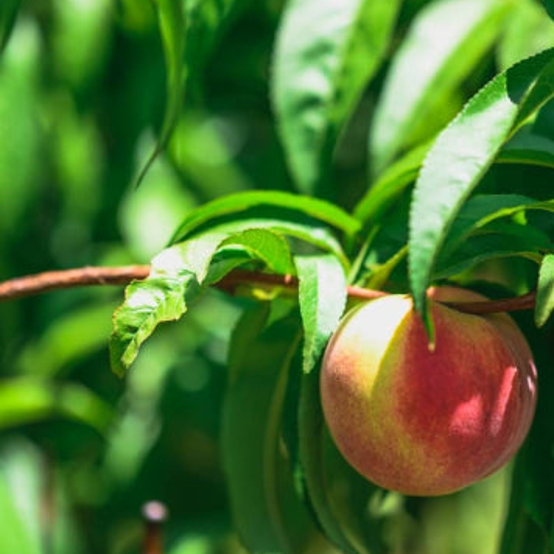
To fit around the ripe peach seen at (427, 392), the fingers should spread 2.7 inches.
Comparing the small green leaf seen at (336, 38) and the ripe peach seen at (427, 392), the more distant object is the small green leaf.
